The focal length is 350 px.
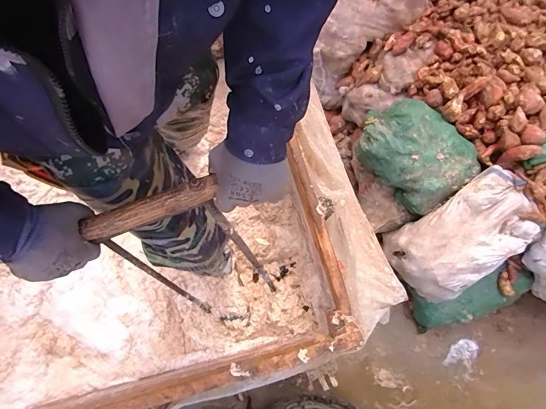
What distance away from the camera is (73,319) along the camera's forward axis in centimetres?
105.1

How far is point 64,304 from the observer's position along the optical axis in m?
1.066

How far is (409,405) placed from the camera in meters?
2.086

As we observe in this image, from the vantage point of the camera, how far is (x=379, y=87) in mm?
2065

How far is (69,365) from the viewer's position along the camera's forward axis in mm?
1015

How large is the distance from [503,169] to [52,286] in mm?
1938

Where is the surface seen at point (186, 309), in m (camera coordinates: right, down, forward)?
(-0.256, 0.313, 1.048)

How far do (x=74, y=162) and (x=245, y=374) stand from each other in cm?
58.2

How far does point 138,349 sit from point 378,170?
4.467ft

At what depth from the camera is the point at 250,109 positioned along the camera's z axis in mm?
396

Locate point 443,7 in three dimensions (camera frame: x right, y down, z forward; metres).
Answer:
(1.027, -1.187, 2.131)

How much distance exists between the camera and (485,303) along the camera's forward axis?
1980 millimetres

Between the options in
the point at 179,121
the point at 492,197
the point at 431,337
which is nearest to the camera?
the point at 179,121

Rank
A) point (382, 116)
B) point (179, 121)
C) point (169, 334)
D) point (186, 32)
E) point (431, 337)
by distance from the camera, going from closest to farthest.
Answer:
point (186, 32) < point (179, 121) < point (169, 334) < point (382, 116) < point (431, 337)

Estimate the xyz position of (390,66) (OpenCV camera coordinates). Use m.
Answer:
(0.680, -0.797, 2.043)

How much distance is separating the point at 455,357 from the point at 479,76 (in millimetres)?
1632

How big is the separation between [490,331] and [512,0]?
2068 millimetres

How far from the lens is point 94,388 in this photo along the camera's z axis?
3.192 feet

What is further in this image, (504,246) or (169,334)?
(504,246)

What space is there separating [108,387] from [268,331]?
468 mm

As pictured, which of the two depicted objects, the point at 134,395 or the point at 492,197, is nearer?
the point at 134,395

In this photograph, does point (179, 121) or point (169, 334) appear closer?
point (179, 121)

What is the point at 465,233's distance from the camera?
1.662 m
